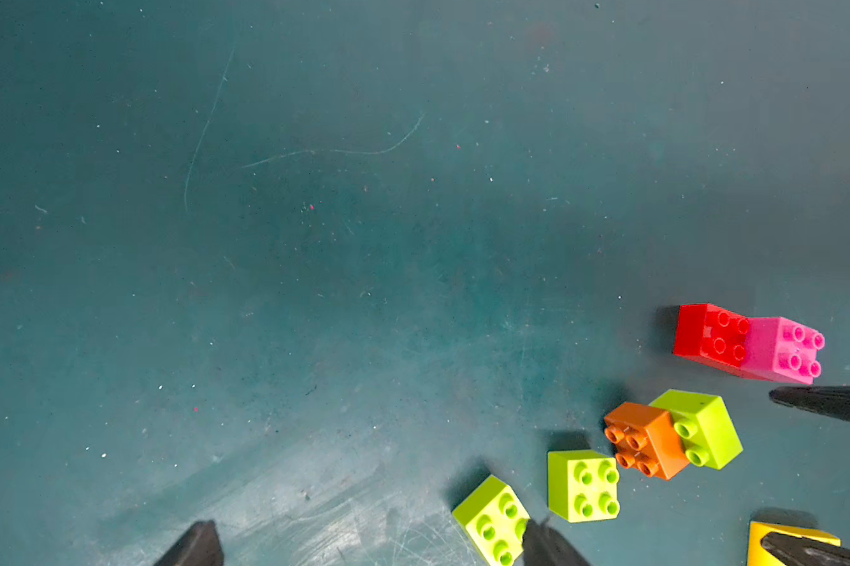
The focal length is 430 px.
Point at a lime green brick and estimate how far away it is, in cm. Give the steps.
Pixel: (490, 514)
Opposite edges: (472, 541), (522, 505)
Size in the image = √((522 − 472)² + (541 − 505)²) = 62 px
Physical size ≈ 3.2 cm
Distance = focal length × physical size ÷ size in the image = 430 × 3.2 ÷ 62 = 22.2 cm
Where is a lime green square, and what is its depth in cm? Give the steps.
Pixel: (698, 410)
Opposite edges: (681, 439), (725, 407)
Size in the image = √((725 − 681)² + (439 − 407)²) = 54 px
Physical size ≈ 3.0 cm
Distance = focal length × physical size ÷ size in the image = 430 × 3.0 ÷ 54 = 23.9 cm
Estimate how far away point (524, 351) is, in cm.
25.3
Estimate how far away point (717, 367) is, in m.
0.275
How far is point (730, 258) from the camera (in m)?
0.290
